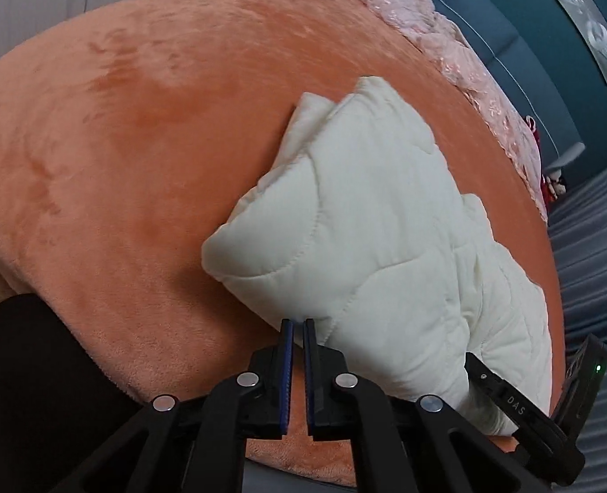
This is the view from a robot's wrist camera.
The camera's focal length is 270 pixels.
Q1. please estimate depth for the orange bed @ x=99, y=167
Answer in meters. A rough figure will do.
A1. 0.13 m

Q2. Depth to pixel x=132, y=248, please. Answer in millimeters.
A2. 133 mm

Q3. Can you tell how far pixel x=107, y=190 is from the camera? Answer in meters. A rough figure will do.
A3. 0.13 m

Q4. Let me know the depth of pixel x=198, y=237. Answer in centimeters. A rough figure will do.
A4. 16 cm

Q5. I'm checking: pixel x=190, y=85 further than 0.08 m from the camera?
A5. Yes

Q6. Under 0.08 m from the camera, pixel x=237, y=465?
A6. Yes

